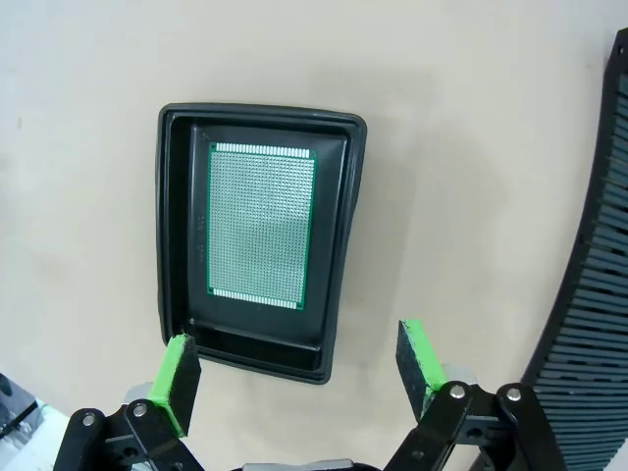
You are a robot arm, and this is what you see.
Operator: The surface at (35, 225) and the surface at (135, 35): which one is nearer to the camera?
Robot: the surface at (135, 35)
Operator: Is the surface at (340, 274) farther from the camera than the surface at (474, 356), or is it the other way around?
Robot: the surface at (474, 356)
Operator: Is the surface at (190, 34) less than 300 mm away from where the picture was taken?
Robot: yes
